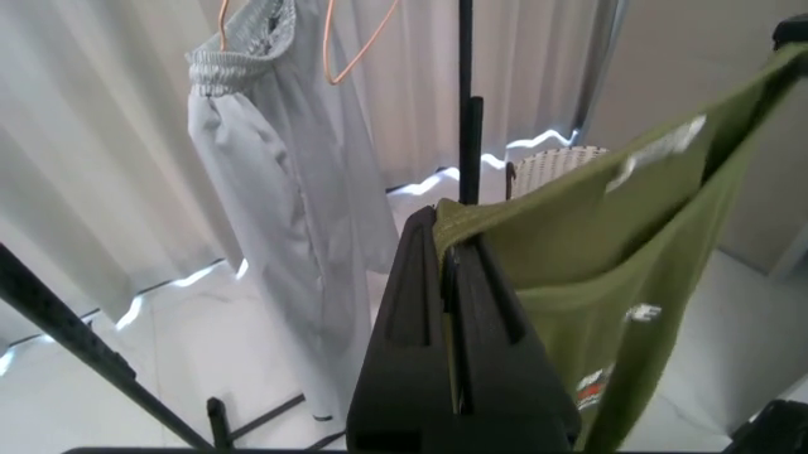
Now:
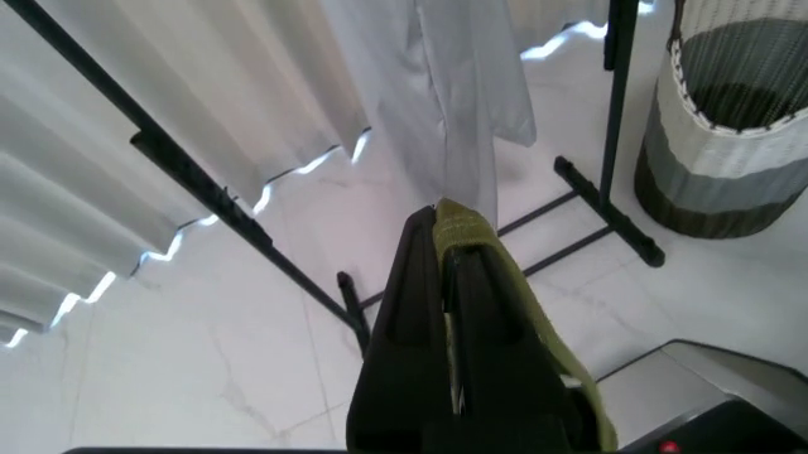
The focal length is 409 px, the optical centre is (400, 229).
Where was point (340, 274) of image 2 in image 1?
[211, 400]
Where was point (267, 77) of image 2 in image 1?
[154, 192]
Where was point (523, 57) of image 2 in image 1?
[400, 193]
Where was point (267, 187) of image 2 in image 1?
[137, 298]
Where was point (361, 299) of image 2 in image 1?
[232, 429]
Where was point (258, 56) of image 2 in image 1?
[148, 172]
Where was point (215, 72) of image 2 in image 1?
[96, 184]
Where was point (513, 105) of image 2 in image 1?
[387, 246]
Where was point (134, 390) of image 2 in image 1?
out of view
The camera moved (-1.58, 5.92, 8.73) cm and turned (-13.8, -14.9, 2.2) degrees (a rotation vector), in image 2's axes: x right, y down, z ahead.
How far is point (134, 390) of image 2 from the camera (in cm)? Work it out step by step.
Same point in image 1: out of view, so can't triangulate
Estimated depth ≈ 119.7 cm
